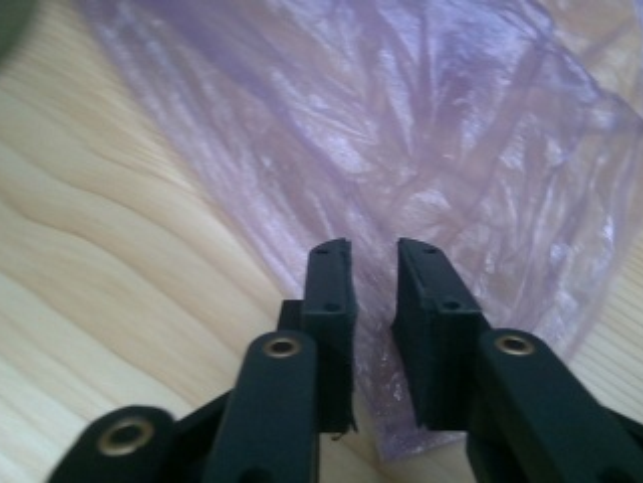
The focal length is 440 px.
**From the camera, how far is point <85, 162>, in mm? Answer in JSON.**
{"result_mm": 137}

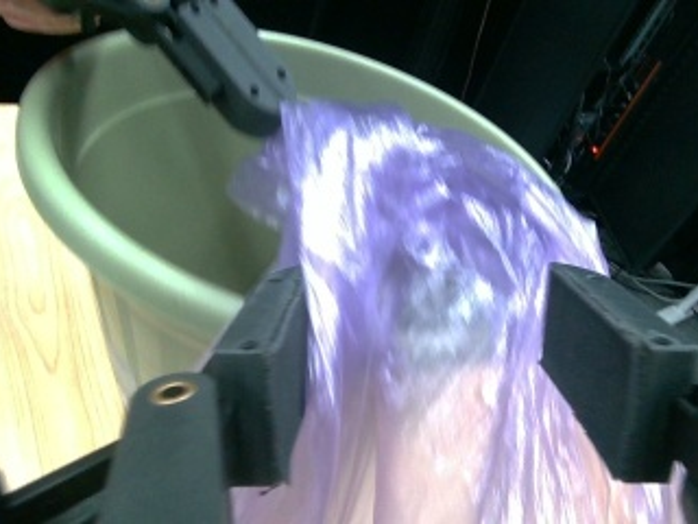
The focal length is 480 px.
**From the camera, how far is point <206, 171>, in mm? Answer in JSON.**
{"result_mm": 274}

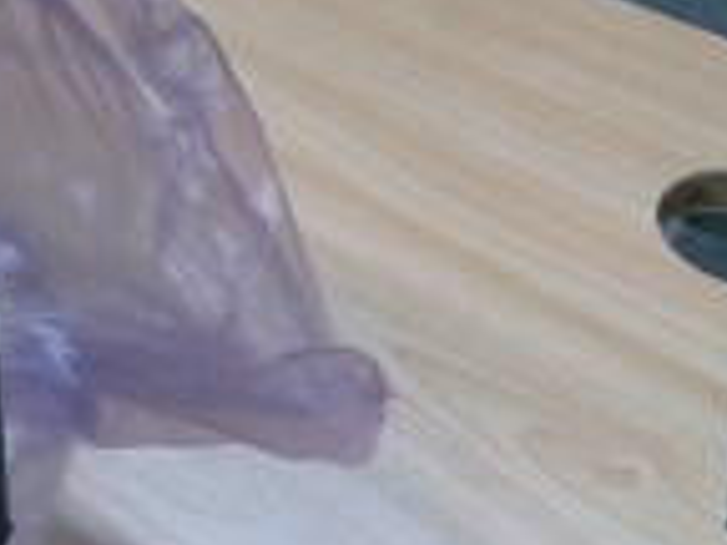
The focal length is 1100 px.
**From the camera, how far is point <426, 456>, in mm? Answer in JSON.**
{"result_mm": 258}

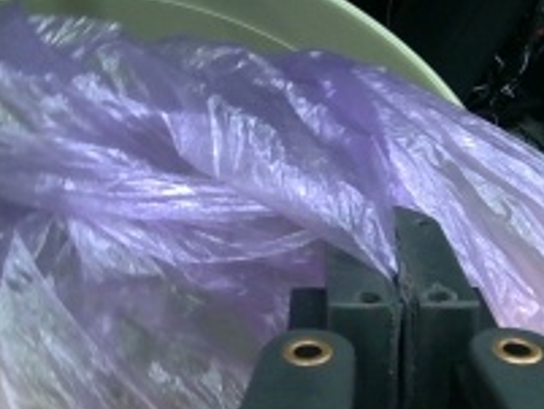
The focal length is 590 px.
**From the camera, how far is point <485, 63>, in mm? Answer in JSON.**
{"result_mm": 1611}

